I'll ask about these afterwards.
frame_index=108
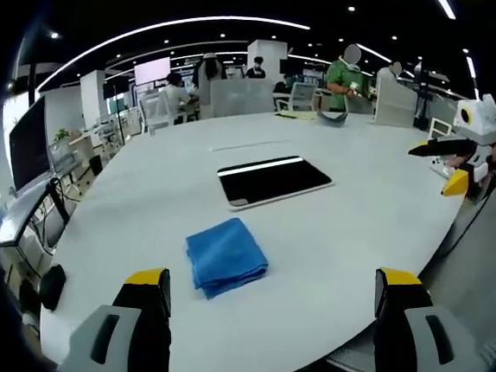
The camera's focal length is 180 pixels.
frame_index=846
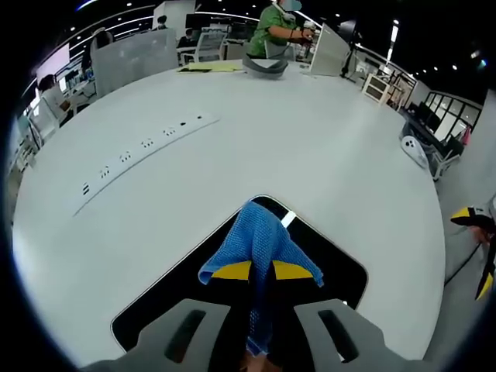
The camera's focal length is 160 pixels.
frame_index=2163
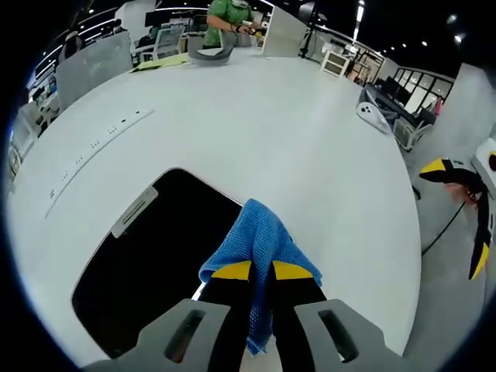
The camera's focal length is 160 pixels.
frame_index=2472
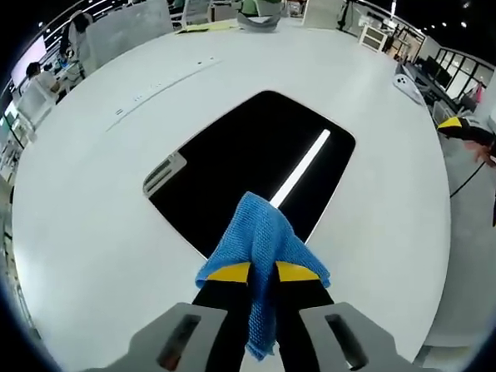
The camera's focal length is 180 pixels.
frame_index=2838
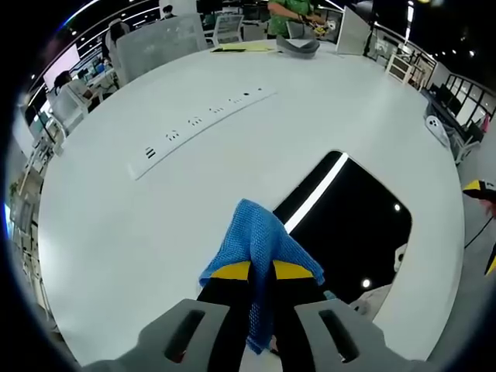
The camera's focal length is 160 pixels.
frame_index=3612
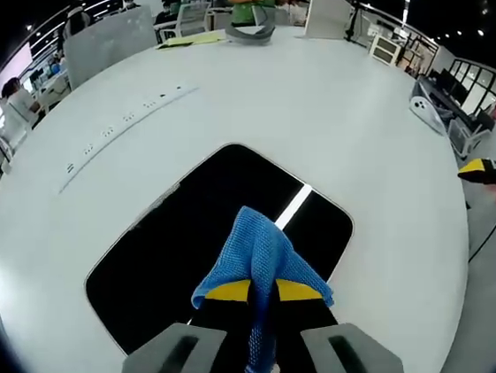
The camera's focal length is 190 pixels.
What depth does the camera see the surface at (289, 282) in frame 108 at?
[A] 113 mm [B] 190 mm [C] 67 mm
[B] 190 mm
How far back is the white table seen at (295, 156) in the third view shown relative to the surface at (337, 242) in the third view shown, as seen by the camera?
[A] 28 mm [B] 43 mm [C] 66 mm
[C] 66 mm
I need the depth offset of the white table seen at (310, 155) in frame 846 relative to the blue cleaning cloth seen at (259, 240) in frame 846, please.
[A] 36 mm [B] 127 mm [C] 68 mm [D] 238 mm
[B] 127 mm
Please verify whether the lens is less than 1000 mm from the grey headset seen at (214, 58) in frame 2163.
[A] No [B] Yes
[B] Yes
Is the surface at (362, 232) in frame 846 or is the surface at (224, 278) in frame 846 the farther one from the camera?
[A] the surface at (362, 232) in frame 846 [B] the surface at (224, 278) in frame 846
[A] the surface at (362, 232) in frame 846
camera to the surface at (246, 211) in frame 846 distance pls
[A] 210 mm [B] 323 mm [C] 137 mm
[C] 137 mm
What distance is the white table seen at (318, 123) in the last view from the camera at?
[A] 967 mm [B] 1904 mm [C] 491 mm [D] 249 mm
[D] 249 mm
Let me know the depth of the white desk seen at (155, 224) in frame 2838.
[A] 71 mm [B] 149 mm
[B] 149 mm
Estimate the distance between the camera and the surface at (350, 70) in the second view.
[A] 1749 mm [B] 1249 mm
[B] 1249 mm
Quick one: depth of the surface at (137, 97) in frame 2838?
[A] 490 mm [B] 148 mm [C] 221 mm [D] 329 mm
[D] 329 mm
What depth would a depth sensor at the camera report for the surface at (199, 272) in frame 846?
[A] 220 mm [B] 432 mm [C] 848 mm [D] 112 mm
[D] 112 mm
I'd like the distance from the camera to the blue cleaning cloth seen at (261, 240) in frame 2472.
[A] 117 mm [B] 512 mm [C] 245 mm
[A] 117 mm
